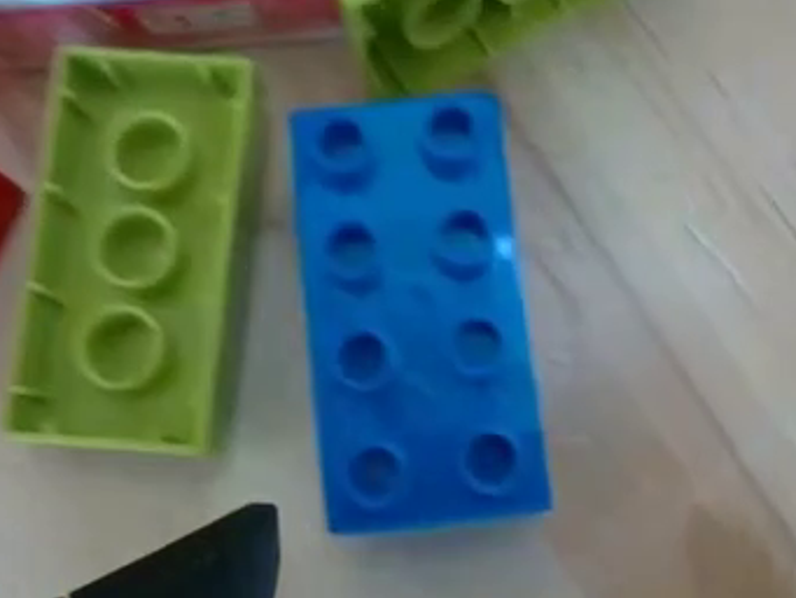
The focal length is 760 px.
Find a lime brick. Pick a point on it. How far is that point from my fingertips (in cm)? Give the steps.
Where the fingertips would meet: pixel (549, 539), depth: about 10.9 cm
Lime brick: pixel (155, 153), depth: about 12.3 cm
Ahead = object depth - fingertip depth = 12.3 - 10.9 = 1.4 cm
Right of the fingertips: about -6.2 cm
Down from the fingertips: about -6.0 cm
Distance = sqrt(ahead^2 + right^2 + down^2) = sqrt(1.4^2 + (-6.2)^2 + (-6.0)^2) = 8.7 cm
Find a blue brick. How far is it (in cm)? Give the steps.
Position in the image: (419, 346)
Opposite edges: (393, 102), (440, 525)
Size in the image = sqrt((440 - 393)^2 + (525 - 102)^2) = 426 px
Physical size: about 6.2 cm
Distance = focal length * physical size / size in the image = 760 * 6.2 / 426 = 11.1 cm
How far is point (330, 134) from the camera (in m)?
0.112
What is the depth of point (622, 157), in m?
0.133
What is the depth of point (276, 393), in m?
0.127
